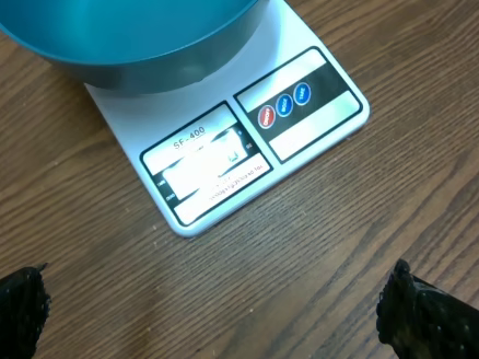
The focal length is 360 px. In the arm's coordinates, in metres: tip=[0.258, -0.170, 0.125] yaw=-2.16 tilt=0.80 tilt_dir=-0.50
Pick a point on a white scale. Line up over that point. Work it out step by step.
White scale: pixel (230, 139)
Where the gripper would land: (236, 287)
Error right in the picture ≈ -0.003 m
Error up in the picture ≈ 0.091 m
Picture right, in the arm's axes = (cos(yaw), sin(yaw)) = (cos(-2.16), sin(-2.16)) = (-0.556, -0.831)
Picture up, in the arm's axes = (-sin(yaw), cos(yaw)) = (0.831, -0.556)
Move = error right · picture right + error up · picture up = -0.003 · (-0.556, -0.831) + 0.091 · (0.831, -0.556) = (0.077, -0.048) m
Goal = tip + move = (0.258, -0.170) + (0.077, -0.048) = (0.335, -0.218) m
Distance to move = √(0.077² + (-0.048)²) = 0.091 m
Lined up before the move (within 0.02 m)? 0.091 ≥ 0.02, so no
